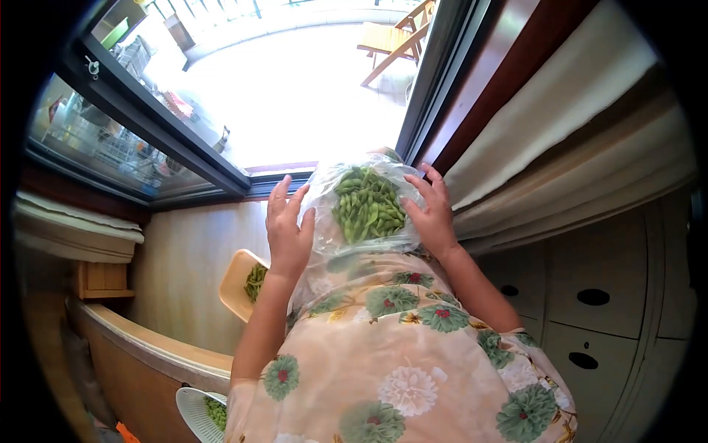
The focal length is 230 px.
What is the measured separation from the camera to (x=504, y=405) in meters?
0.136

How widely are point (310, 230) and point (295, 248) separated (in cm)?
3.9

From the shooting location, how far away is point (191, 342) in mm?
828

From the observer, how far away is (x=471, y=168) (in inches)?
16.13

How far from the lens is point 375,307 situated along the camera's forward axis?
0.290m

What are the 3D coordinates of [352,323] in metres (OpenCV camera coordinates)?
(-0.010, 0.100, 0.245)

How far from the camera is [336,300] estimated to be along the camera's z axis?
309 millimetres

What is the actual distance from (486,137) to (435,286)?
26.8 cm

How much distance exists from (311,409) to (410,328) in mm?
137

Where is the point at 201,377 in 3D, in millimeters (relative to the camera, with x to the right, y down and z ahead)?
(-411, 367, 386)

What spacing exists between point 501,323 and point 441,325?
0.555 feet

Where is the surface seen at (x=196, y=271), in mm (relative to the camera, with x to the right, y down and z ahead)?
(-814, 178, 894)

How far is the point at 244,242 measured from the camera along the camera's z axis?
0.944 metres

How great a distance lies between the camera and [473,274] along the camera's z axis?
1.052 feet

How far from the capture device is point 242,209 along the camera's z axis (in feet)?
3.154

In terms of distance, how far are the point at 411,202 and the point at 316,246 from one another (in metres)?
0.178

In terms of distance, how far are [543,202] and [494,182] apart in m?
0.104

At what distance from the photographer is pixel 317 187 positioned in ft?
1.390
